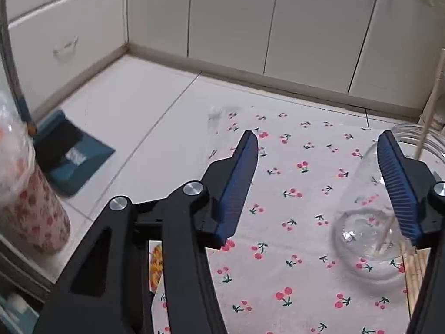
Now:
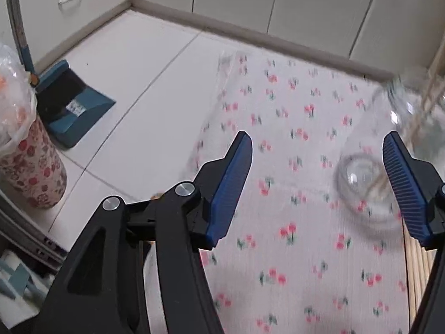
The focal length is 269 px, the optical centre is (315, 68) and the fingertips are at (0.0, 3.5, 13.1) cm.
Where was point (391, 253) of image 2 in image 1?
[394, 307]
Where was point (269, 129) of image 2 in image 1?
[261, 189]
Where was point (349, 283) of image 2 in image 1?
out of view
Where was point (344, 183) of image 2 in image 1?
[342, 241]
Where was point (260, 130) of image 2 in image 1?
[251, 191]
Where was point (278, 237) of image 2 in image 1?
[274, 300]
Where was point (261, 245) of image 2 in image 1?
[257, 308]
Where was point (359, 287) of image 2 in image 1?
out of view
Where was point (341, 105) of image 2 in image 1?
[336, 156]
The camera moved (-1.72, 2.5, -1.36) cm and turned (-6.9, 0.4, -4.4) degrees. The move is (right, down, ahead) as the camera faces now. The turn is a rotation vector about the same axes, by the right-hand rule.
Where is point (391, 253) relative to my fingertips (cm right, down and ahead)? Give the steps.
In image 1: (394, 307)
Lens distortion: too large to triangulate
Depth ≈ 19.8 cm
Right of the camera ≈ 7.1 cm
Down from the camera ≈ 17.1 cm
From the fingertips = (right, down, depth) − fingertips = (7.1, 17.1, 19.8) − (0.0, 3.5, 13.1) = (7.1, 13.6, 6.7) cm
Between the fingers? no
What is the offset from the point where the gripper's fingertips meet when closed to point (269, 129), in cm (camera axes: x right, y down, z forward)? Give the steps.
In image 1: (261, 189)
Lens distortion: too large to triangulate
Depth ≈ 28.4 cm
Right of the camera ≈ -5.0 cm
Down from the camera ≈ 6.6 cm
From the fingertips = (right, down, depth) − fingertips = (-5.0, 6.6, 28.4) − (0.0, 3.5, 13.1) = (-5.0, 3.1, 15.3) cm
Between the fingers? no
